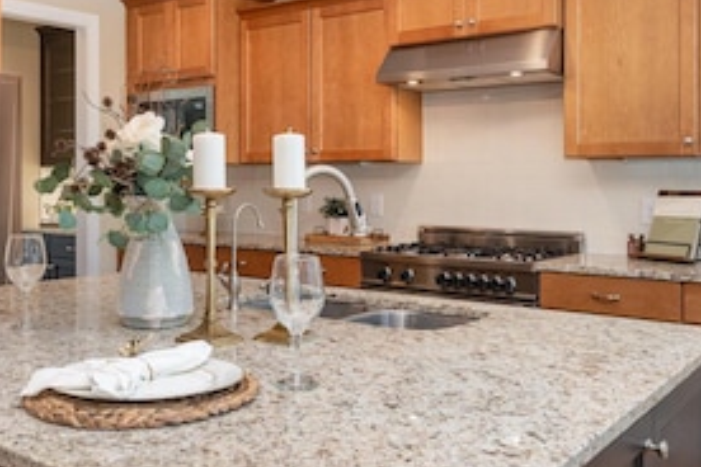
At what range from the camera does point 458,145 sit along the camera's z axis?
4351mm

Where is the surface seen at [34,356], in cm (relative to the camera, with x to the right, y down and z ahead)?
(-61, 23, 159)

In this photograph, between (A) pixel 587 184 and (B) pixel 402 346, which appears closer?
(B) pixel 402 346

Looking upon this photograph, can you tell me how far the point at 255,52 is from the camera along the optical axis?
4756 mm

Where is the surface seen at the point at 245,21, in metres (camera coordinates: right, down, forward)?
(-0.62, -1.24, 4.78)

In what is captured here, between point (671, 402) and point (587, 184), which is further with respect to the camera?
point (587, 184)

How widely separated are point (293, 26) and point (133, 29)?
1129mm

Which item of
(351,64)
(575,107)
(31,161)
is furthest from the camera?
(31,161)

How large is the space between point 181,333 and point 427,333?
53 centimetres

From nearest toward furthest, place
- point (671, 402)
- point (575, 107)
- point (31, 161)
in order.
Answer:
1. point (671, 402)
2. point (575, 107)
3. point (31, 161)

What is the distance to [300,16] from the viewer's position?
454 cm

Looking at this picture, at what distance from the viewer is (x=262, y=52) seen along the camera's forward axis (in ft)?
15.5

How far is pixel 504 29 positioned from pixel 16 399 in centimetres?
300

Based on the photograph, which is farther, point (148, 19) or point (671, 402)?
point (148, 19)

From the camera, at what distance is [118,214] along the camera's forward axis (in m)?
1.74

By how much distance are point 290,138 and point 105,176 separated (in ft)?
1.35

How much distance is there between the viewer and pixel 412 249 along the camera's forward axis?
418cm

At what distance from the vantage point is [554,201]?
13.3 ft

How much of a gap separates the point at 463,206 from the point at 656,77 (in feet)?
3.96

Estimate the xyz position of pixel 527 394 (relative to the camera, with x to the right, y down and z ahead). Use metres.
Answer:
(0.27, 0.25, 1.35)

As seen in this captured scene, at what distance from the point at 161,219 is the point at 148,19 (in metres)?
3.55

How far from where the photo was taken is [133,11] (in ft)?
16.5

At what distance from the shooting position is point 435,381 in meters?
1.43
